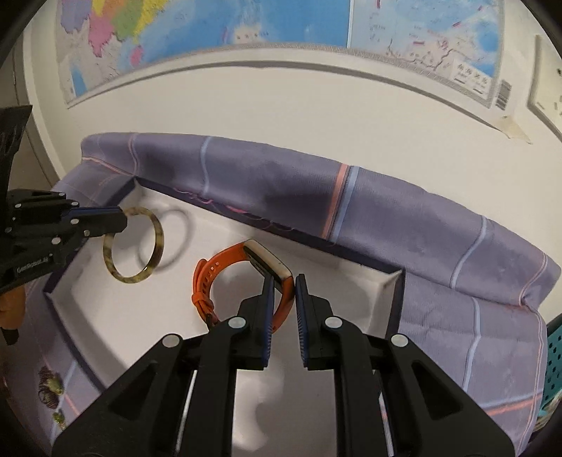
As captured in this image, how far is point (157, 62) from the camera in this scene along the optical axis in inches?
7.13

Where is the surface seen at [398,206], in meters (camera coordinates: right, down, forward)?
(0.111, -0.019, 0.187)

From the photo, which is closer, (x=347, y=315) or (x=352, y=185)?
(x=347, y=315)

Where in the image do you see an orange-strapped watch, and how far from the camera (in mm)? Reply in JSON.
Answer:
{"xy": [207, 281], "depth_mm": 140}

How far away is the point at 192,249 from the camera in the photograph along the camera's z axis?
0.183 metres

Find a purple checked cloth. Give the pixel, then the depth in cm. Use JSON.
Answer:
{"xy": [456, 281], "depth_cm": 18.8}

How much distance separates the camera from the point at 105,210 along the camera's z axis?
0.125 meters

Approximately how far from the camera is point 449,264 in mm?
189

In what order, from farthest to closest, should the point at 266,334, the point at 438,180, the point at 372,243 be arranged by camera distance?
the point at 372,243, the point at 438,180, the point at 266,334

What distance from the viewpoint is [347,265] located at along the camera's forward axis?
16.0cm

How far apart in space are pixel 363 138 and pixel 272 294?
0.528 ft

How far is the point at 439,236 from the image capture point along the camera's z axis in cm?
18.2

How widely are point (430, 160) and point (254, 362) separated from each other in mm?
210

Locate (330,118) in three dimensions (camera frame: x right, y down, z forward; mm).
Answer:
(44, -100, 180)

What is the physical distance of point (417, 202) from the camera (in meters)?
0.180

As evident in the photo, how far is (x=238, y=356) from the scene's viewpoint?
6.4 centimetres

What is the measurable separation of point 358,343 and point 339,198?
0.161 metres

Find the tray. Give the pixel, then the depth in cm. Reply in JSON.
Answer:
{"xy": [170, 304], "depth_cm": 14.9}

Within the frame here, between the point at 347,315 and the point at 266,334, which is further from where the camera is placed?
the point at 347,315

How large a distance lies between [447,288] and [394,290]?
0.077 m
